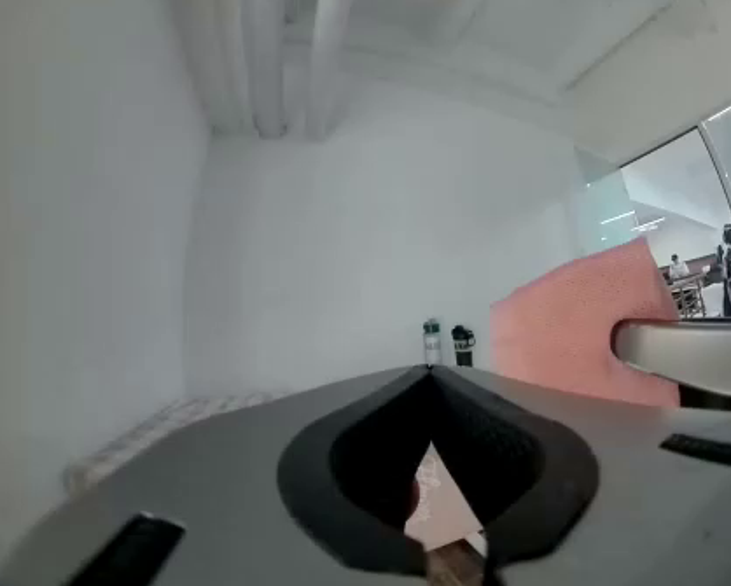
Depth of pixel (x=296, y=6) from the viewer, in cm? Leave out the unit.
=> 112.1
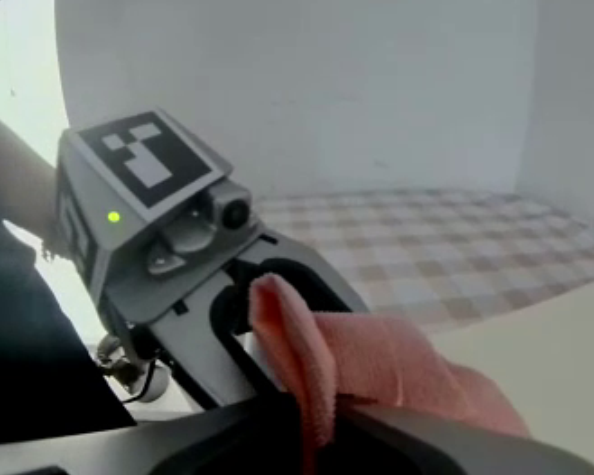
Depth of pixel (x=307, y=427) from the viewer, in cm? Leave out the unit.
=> 8.8
